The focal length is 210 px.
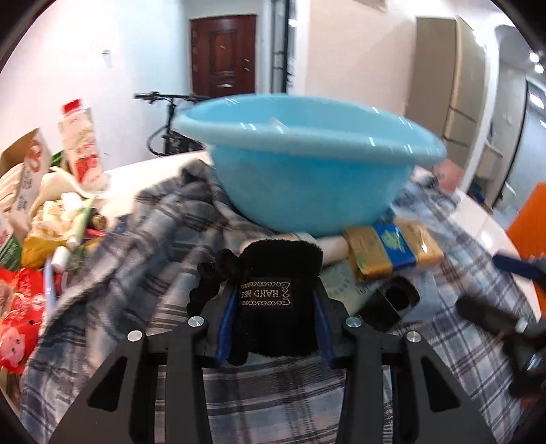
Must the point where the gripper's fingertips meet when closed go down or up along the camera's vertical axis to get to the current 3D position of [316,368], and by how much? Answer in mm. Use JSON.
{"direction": "down", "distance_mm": 62}

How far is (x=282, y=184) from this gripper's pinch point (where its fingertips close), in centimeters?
7.0

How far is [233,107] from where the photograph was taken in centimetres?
27.3

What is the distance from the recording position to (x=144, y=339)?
0.199ft

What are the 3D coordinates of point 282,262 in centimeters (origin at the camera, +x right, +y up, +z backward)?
(0.6, -1.8, -10.7)

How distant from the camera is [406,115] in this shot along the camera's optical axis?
4.393 feet

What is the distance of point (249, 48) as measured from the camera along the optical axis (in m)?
2.620

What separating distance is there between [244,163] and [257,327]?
113mm

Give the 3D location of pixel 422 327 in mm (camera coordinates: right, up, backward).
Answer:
(134, -88, -135)

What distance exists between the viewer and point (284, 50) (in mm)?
1693

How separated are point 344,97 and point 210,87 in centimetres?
283.0

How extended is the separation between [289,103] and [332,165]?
0.259 m

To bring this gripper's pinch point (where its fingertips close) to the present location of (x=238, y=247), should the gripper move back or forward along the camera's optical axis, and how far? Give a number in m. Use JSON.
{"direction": "forward", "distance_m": 0.053}

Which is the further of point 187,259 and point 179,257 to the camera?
point 179,257

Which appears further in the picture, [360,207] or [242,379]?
[360,207]

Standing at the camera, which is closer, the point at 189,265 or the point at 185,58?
the point at 189,265

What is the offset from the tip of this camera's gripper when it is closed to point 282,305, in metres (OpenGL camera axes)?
(0.005, -0.002, 0.036)

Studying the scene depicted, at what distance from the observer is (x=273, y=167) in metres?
0.140

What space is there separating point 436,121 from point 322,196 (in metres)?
1.691

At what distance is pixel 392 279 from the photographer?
0.132 metres

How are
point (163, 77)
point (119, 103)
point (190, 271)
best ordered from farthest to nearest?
point (163, 77)
point (119, 103)
point (190, 271)

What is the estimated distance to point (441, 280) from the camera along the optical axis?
17.0 centimetres

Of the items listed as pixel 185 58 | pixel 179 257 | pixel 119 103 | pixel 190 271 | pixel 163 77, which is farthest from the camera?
pixel 185 58

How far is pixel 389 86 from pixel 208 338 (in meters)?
1.886

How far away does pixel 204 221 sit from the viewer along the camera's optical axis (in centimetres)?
20.5

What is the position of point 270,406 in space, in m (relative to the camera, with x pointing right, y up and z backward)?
(-0.001, -0.115, -0.099)

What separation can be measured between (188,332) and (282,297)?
0.155 feet
